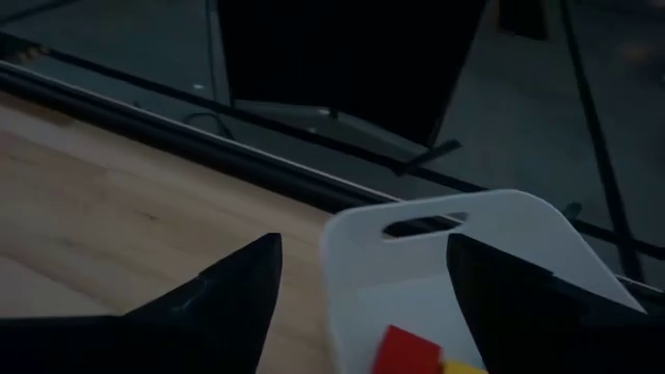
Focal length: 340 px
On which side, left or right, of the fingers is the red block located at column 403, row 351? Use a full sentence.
The red block located at column 403, row 351 lies to the gripper's right.

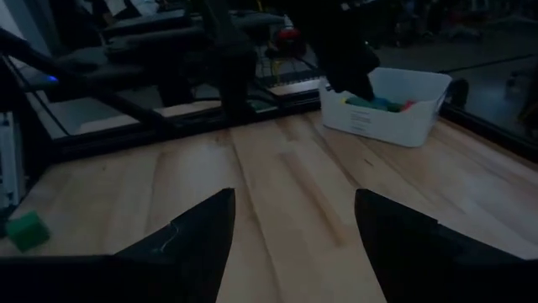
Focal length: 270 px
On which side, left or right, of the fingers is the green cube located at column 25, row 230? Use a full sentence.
The green cube located at column 25, row 230 lies to the gripper's left.

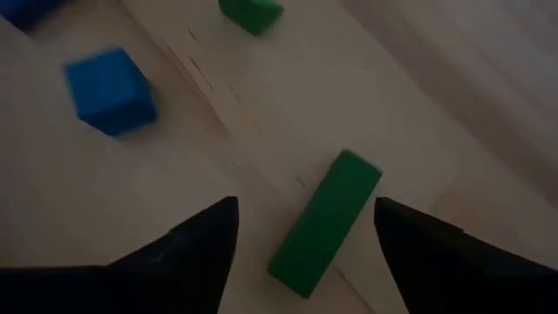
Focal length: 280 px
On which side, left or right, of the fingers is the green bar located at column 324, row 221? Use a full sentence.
The green bar located at column 324, row 221 lies to the gripper's right.

